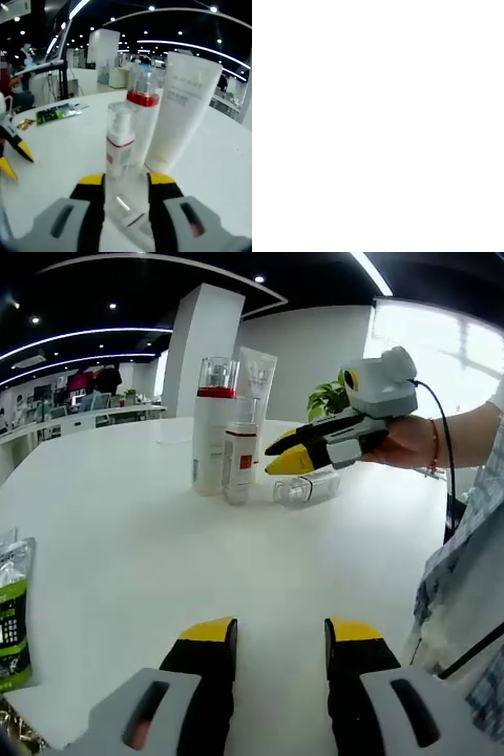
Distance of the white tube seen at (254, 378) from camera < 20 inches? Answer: Yes.
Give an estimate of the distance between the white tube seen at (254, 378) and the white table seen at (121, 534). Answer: 8.9 inches.
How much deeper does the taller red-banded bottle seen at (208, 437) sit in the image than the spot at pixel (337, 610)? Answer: 4.2 inches.
